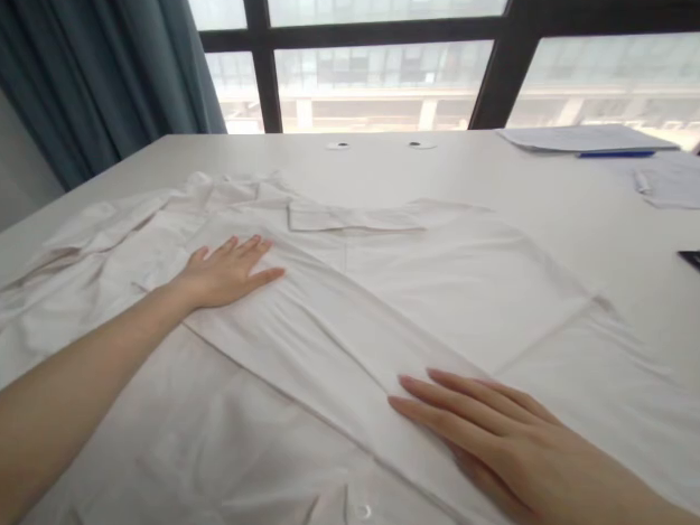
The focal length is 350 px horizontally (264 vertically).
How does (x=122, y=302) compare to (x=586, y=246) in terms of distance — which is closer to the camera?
(x=122, y=302)

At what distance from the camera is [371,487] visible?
0.23m

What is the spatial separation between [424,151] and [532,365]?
2.170 feet

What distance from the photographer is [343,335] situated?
1.072 ft

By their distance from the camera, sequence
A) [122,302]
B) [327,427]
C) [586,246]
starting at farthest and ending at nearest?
[586,246], [122,302], [327,427]

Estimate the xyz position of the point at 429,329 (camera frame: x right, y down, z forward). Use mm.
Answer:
(72, 84, 341)

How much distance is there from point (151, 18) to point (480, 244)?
3.915 feet

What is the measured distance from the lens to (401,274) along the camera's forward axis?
408 mm

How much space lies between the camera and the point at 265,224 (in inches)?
19.31

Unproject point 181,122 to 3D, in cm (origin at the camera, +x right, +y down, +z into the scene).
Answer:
(-56.0, -61.9, 109.3)

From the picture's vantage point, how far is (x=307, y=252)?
17.40 inches

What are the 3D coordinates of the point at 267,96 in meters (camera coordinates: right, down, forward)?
(-0.294, -0.782, 1.206)

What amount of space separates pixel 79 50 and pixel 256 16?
1.799 feet

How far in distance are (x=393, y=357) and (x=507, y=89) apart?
1.35 metres

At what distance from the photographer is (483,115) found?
129.0cm

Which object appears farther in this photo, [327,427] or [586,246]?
[586,246]

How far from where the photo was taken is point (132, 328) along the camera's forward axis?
0.26 metres

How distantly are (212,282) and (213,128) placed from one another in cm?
108.0

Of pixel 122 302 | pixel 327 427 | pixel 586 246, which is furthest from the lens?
pixel 586 246

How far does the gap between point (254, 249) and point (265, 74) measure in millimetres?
1111

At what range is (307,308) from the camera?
353 mm

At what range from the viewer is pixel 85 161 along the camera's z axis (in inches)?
45.25
